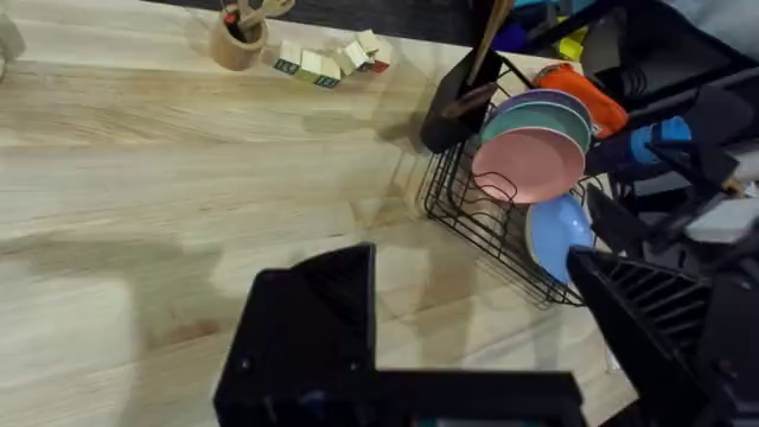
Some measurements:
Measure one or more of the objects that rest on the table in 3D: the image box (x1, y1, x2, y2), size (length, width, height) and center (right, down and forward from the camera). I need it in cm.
wooden cup: [209, 11, 268, 71]; [5.8, 4.1, 5.9]; [-18.1, -21.1, 54.5] cm
wooden alphabet block: [274, 40, 302, 75]; [3.2, 3.0, 3.1]; [-12.8, -21.2, 59.7] cm
wooden alphabet block: [294, 50, 324, 83]; [3.6, 2.6, 3.1]; [-10.3, -20.3, 61.0] cm
wooden alphabet block: [314, 57, 342, 89]; [3.2, 2.7, 3.1]; [-7.7, -20.2, 62.7] cm

